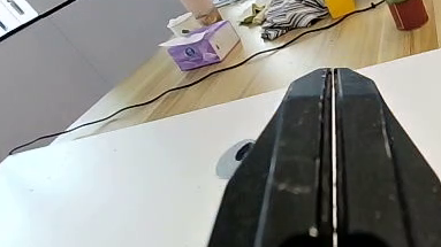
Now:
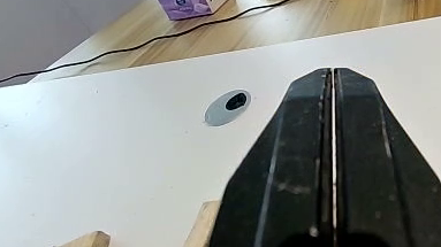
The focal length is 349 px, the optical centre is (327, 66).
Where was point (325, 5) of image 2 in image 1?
[326, 44]
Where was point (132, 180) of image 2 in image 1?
[150, 240]
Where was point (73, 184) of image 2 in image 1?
out of view
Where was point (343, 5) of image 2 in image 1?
[343, 43]
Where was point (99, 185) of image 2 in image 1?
[119, 246]
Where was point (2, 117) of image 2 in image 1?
[28, 181]
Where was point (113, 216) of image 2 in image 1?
out of view
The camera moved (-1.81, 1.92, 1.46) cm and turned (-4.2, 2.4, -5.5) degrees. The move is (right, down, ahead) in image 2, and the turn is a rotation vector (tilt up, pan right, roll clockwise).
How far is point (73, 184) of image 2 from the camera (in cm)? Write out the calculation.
Same point in image 1: out of view, so can't triangulate
Estimated depth ~ 38.3 cm
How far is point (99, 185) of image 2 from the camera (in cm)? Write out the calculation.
Same point in image 1: (119, 246)
Lens distortion: small
Corrected for the turn = (119, 246) rotated by (4.2, -2.4, 5.5) degrees = (91, 198)
Shift in y = 198 - 185 = 13 px
Pixels from centre = 198 - 66 = 132 px
Depth = (focal length * move down - pixels from centre * move ahead) / shift = (349 * 1.92 - 132 * 1.46) / 13 = (670.08 - 192.72) / 13 = 477.36 / 13 = 36.7 cm
